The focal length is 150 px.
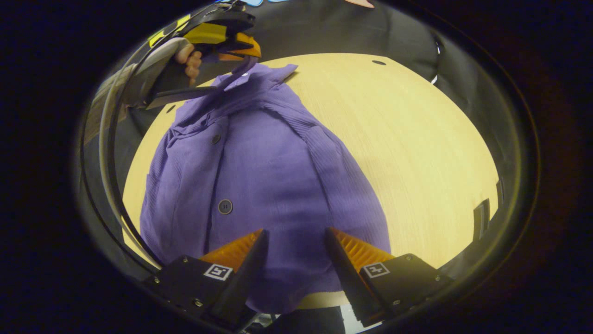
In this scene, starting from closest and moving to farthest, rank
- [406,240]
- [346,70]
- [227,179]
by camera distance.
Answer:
[406,240] → [227,179] → [346,70]

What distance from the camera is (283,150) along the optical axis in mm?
173

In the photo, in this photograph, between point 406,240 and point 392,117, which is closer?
point 406,240

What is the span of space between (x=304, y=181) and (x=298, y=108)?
0.117 metres

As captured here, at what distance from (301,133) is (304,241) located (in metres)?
0.134

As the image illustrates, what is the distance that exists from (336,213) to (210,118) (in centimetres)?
26.8

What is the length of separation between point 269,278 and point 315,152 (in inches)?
5.91

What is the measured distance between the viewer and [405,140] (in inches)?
6.37

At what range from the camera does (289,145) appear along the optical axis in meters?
0.174

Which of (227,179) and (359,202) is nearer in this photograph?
(359,202)

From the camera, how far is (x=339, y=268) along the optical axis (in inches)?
3.60

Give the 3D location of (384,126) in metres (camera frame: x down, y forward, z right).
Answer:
(-0.088, 0.177, 0.132)

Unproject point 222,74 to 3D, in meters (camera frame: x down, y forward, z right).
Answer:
(-0.501, 0.431, -0.291)

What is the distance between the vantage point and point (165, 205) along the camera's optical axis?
170mm

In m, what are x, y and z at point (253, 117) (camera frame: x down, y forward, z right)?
(-0.113, 0.214, -0.061)

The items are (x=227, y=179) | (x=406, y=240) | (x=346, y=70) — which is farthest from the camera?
(x=346, y=70)

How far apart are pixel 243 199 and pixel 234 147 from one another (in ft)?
0.288

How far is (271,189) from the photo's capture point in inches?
6.03

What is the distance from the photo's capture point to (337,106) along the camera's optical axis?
0.686ft

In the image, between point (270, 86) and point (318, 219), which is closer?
point (318, 219)

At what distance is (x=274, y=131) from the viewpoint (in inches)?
7.55

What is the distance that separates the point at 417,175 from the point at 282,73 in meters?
0.335

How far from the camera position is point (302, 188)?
0.149m
